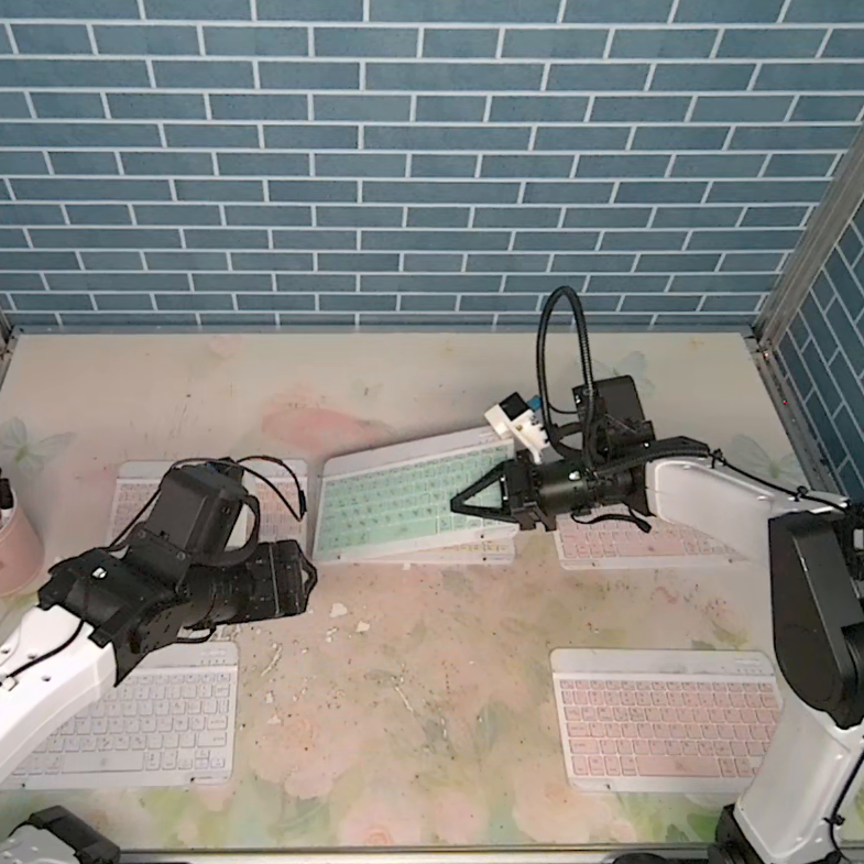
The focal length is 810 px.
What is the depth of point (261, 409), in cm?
115.0
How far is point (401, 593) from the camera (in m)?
0.966
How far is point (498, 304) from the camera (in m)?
1.239
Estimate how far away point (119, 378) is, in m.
1.181
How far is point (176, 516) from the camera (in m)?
0.604
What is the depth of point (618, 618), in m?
0.954
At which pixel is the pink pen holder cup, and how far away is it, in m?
(7, 561), 0.908 m
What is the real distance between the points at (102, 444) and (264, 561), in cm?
48.7
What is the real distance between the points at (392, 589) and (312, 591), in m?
0.218
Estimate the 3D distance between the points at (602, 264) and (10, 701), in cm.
97.4
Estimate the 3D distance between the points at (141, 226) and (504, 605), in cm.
69.9
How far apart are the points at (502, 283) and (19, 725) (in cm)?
92.4
